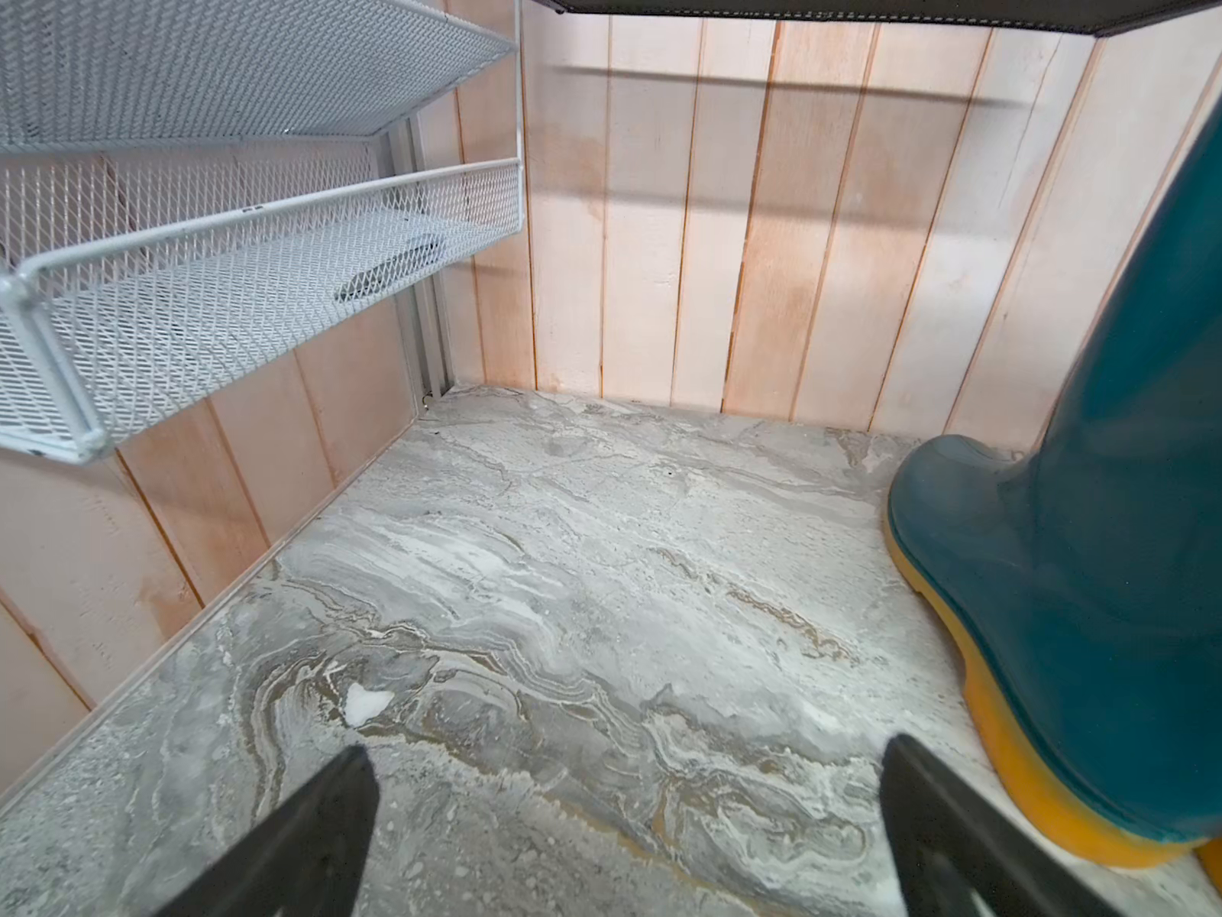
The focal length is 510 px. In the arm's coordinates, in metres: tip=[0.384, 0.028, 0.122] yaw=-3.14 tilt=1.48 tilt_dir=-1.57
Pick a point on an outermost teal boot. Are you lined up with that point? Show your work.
Outermost teal boot: at (1178, 476)
Going straight down, the gripper lands: below the picture
Error right in the picture ~ 0.166 m
Error up in the picture ~ 0.077 m
Picture right, in the arm's axes = (cos(yaw), sin(yaw)) = (cos(-3.14), sin(-3.14)) = (-1.000, -0.002)
Picture up, in the arm's axes = (-sin(yaw), cos(yaw)) = (0.002, -1.000)
Move = error right * picture right + error up * picture up = 0.166 * (-1.000, -0.002) + 0.077 * (0.002, -1.000) = (-0.166, -0.077) m
Goal = tip + move = (0.384, 0.028) + (-0.166, -0.077) = (0.218, -0.049) m
Distance to move = sqrt((-0.166)**2 + (-0.077)**2) = 0.183 m
Lined up (within 0.02 m)? 0.183 >= 0.02, so no
